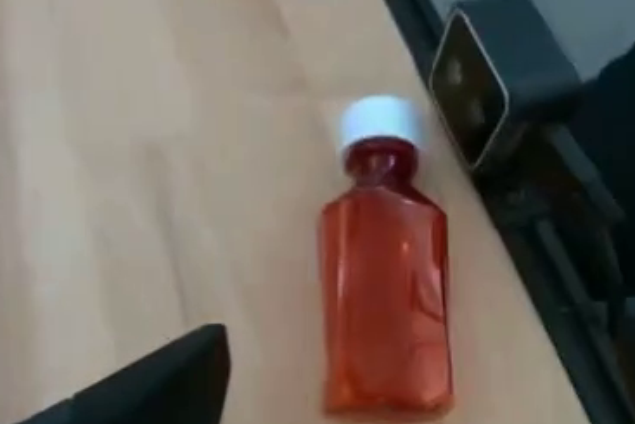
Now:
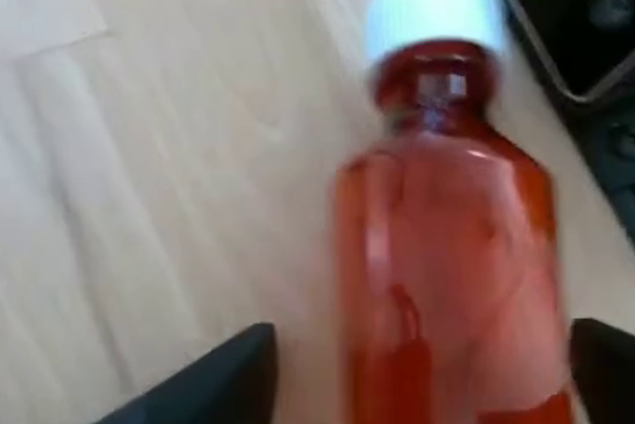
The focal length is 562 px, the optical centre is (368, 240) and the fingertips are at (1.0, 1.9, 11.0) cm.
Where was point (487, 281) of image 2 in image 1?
[403, 267]
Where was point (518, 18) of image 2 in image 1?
[442, 119]
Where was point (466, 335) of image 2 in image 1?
[389, 297]
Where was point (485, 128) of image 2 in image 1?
[409, 187]
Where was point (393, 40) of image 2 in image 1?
[355, 137]
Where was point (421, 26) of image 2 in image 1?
[371, 129]
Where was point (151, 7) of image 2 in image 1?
[225, 114]
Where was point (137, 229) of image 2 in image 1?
[207, 247]
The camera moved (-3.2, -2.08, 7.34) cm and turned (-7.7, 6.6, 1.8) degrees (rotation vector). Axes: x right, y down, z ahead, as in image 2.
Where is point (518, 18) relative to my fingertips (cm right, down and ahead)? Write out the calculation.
In image 1: (442, 119)
Lens distortion: small
Corrected for the turn = (442, 119) rotated by (7.7, -6.6, -1.8) degrees = (373, 37)
Shift in x = 373 - 518 = -145 px
Pixels from centre = 373 - 368 = 5 px
Depth = (focal length · move right - pixels from centre · move ahead) / shift = (562 · (-3.2) - 5 · 7.34) / (-145) = (-1798.4 - 36.7) / (-145) = -1835.1 / (-145) = 12.7 cm
Right of the camera = (x - centre x) · depth / focal length = (518 - 368) · 12.7 / 562 = 3.4 cm
Down from the camera = (y - centre y) · depth / focal length = (18 - 240) · 12.7 / 562 = -5.0 cm
Offset = (right, down, depth) - fingertips = (3.4, -5.0, 12.7) - (1.0, 1.9, 11.0) = (2.4, -6.9, 1.7) cm
If I closed now, would that point be between the fingertips? no
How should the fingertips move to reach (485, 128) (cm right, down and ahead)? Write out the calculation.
In image 1: (409, 187)
Lens distortion: small
Corrected for the turn = (409, 187) rotated by (7.7, -6.6, -1.8) degrees = (341, 109)
Shift in x = 341 - 485 = -144 px
Pixels from centre = 341 - 368 = -27 px
Depth = (focal length · move right - pixels from centre · move ahead) / shift = (562 · (-3.2) - (-27) · 7.34) / (-144) = (-1798.4 - (-198.18)) / (-144) = -1600.22 / (-144) = 11.1 cm
Right of the camera = (x - centre x) · depth / focal length = (485 - 368) · 11.1 / 562 = 2.3 cm
Down from the camera = (y - centre y) · depth / focal length = (128 - 240) · 11.1 / 562 = -2.2 cm
Offset = (right, down, depth) - fingertips = (2.3, -2.2, 11.1) - (1.0, 1.9, 11.0) = (1.3, -4.1, 0.1) cm
If I closed now, would that point be between the fingertips? no
